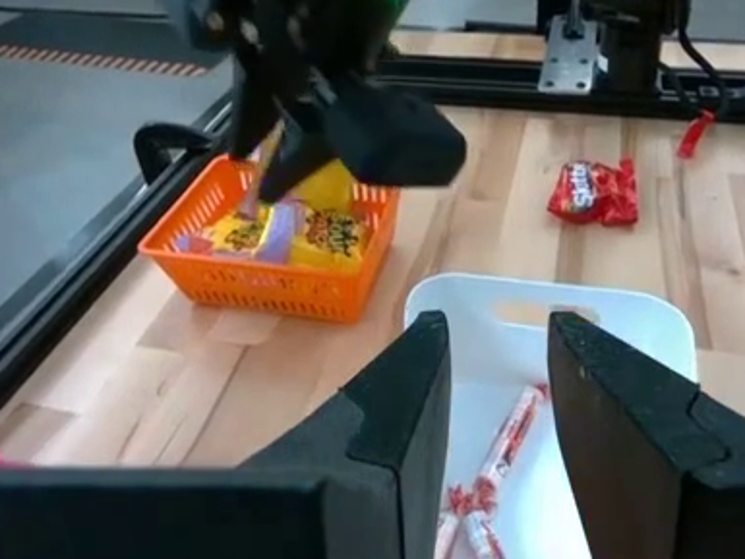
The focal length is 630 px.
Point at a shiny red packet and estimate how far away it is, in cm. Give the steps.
Position in the image: (595, 196)
Opposite edges: (554, 192), (635, 192)
Size in the image = 635 − 554 = 81 px
Actual size ≈ 6.2 cm
Distance from the camera = focal length × actual size / size in the image = 630 × 6.2 / 81 = 48.2 cm
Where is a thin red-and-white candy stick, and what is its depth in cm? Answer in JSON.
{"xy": [504, 451], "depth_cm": 32.1}
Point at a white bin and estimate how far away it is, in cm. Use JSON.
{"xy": [496, 347], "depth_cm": 34.7}
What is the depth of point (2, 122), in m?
2.451
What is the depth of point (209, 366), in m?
0.392
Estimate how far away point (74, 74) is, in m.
2.743
